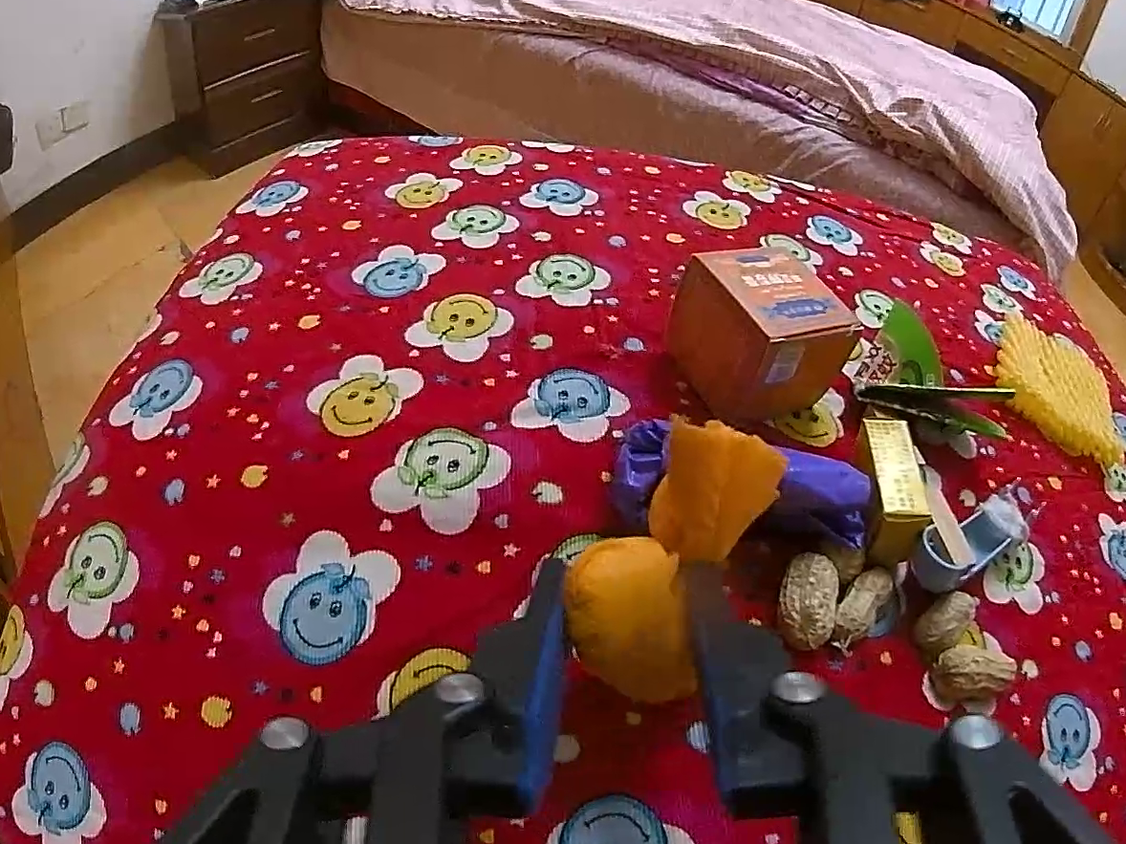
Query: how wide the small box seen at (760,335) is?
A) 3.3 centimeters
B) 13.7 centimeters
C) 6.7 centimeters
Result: C
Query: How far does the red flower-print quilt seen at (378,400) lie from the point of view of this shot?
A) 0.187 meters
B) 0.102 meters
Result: A
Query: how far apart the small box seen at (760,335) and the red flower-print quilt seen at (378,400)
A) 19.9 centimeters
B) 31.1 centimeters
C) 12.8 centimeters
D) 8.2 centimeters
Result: C
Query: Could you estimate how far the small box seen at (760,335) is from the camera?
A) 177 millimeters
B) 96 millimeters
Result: A
